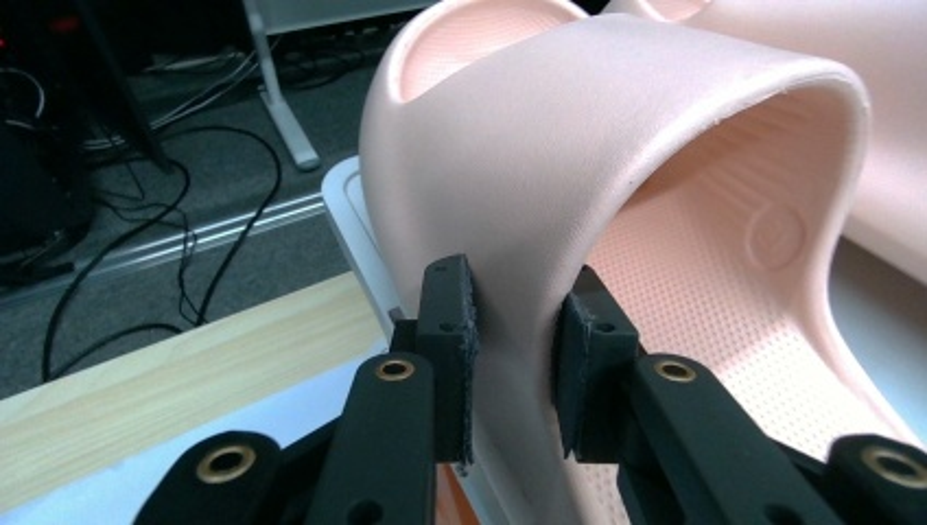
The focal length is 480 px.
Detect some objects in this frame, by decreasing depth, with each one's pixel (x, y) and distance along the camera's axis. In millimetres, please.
- black cable: [346, 66]; 1863 mm
- white metal stand: [289, 130]; 1538 mm
- black cable: [191, 239]; 1272 mm
- black cable: [49, 337]; 1068 mm

